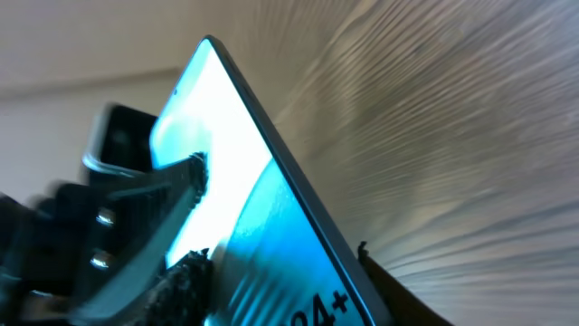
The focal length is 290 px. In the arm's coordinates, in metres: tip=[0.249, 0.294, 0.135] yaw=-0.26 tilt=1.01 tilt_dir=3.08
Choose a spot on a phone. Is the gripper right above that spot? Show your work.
Phone: pixel (272, 217)
Spot straight below the gripper: (515, 142)
Error right in the picture ≈ -0.002 m
Error up in the picture ≈ 0.023 m, ignoring height (the point only appears below the landing spot because of the viewpoint)
Picture right, in the arm's axes = (cos(yaw), sin(yaw)) = (cos(-0.26), sin(-0.26)) = (0.966, -0.257)
Picture up, in the arm's axes = (-sin(yaw), cos(yaw)) = (0.257, 0.966)
Move = error right × picture right + error up × picture up = -0.002 × (0.966, -0.257) + 0.023 × (0.257, 0.966) = (0.004, 0.023) m
New position = tip + move = (0.249, 0.294) + (0.004, 0.023) = (0.253, 0.317) m
Distance to move = √(0.004² + 0.023²) = 0.023 m
Lined up (within 0.02 m)? 0.023 ≥ 0.02, so no
